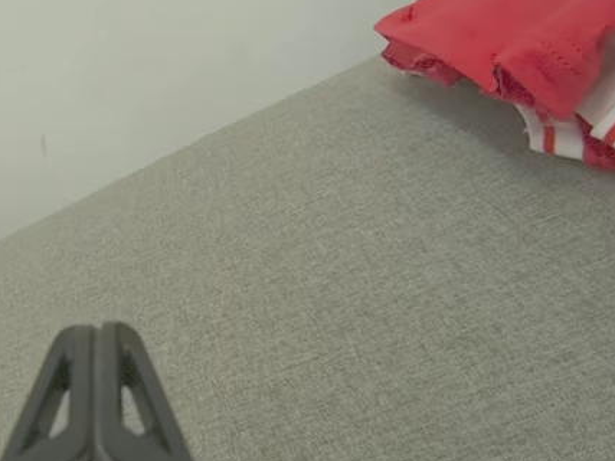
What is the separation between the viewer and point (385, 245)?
0.286 metres

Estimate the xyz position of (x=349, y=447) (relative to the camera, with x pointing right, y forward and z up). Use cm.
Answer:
(1.2, 21.3, -6.4)

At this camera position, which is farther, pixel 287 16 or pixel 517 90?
pixel 287 16

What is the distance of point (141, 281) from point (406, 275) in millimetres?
122

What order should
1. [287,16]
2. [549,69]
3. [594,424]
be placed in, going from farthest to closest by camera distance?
[287,16]
[549,69]
[594,424]

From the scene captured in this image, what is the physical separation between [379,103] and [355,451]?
8.98 inches

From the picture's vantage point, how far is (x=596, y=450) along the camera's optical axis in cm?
19.5

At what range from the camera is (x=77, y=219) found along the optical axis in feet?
1.370

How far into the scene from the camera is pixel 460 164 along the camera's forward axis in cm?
31.8

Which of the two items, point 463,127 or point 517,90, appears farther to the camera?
point 463,127

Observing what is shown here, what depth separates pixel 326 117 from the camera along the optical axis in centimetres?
41.3

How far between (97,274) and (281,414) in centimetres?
15.3

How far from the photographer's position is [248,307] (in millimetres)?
279

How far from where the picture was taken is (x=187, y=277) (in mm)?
310

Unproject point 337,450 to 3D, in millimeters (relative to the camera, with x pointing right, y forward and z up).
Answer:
(9, 213, -65)

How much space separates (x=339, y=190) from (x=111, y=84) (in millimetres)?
338

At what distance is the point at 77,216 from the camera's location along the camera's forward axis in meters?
0.422

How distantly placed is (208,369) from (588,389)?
4.69 inches

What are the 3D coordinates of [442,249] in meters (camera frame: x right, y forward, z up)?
(0.046, 0.274, -0.008)

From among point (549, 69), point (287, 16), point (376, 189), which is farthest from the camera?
point (287, 16)

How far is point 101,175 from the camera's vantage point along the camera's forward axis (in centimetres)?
62.6
